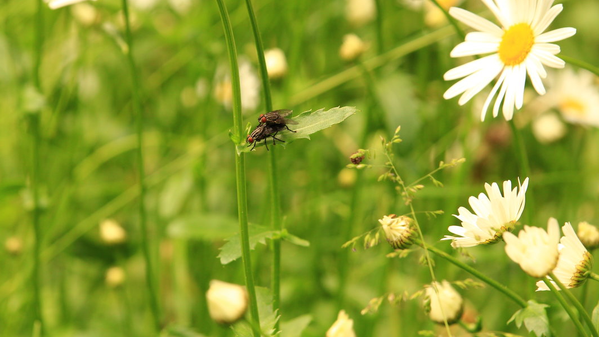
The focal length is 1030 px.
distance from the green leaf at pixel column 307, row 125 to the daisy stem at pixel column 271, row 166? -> Around 0.025 m
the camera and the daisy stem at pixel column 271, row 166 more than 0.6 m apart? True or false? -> False
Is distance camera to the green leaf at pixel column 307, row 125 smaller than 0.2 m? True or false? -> False
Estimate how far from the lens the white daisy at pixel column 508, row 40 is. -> Around 0.284 m
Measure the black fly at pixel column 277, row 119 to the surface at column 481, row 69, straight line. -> Around 0.058 m
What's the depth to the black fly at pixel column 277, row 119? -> Around 0.279 m
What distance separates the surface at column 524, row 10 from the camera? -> Around 0.279 m
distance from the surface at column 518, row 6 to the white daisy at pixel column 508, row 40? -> Around 0.010 m
